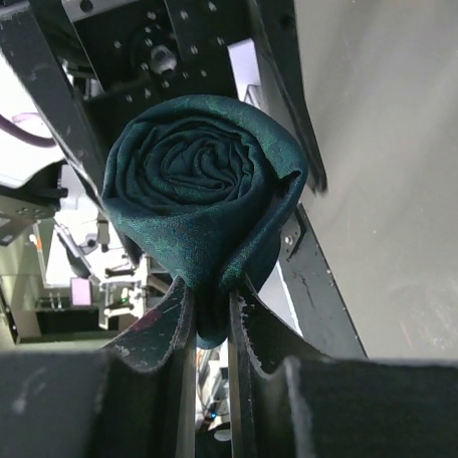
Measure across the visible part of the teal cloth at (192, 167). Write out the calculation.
Physical span ~ 7.5 cm
Edge pixels: (148, 108), (270, 271)
Span in pixels = sqrt((270 - 148)**2 + (271 - 108)**2) = 204 px
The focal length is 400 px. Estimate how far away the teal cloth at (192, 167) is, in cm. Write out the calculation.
Depth = focal length * physical span / span in pixels = 400 * 7.5 / 204 = 14.7 cm
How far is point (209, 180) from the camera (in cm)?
13.4
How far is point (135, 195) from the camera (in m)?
0.13
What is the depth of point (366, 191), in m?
0.43
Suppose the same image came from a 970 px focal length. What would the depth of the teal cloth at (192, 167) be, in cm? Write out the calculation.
Depth = focal length * physical span / span in pixels = 970 * 7.5 / 204 = 35.7 cm
